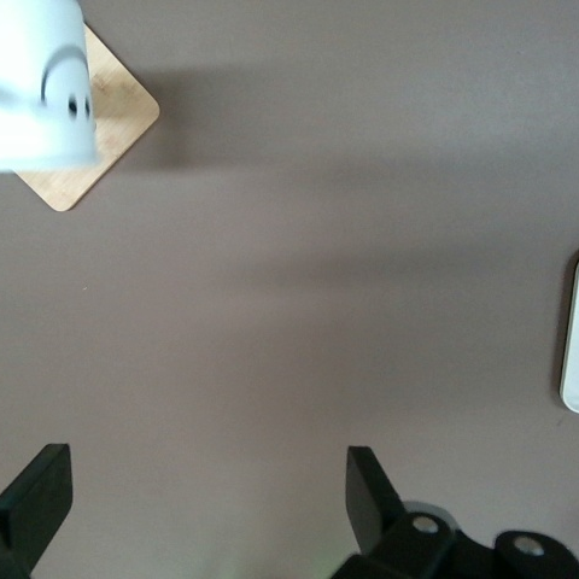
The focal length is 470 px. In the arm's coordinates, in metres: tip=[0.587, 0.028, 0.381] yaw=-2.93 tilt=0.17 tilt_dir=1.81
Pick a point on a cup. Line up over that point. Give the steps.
Cup: pixel (0, 86)
Where the gripper would land: (227, 263)
Offset right in the image ~ -0.098 m
Offset up in the image ~ 0.143 m
Image right, in the arm's axes = (cos(yaw), sin(yaw)) = (cos(-2.93), sin(-2.93)) = (-0.978, -0.210)
Image up, in the arm's axes = (-sin(yaw), cos(yaw)) = (0.210, -0.978)
Move = offset right * image right + offset up * image up = -0.098 * (-0.978, -0.210) + 0.143 * (0.210, -0.978) = (0.126, -0.119) m
Goal = tip + move = (0.587, 0.028) + (0.126, -0.119) = (0.713, -0.091) m
Length of the move = sqrt(0.126**2 + (-0.119)**2) = 0.173 m
Lined up before the move (within 0.02 m)? 0.173 >= 0.02, so no
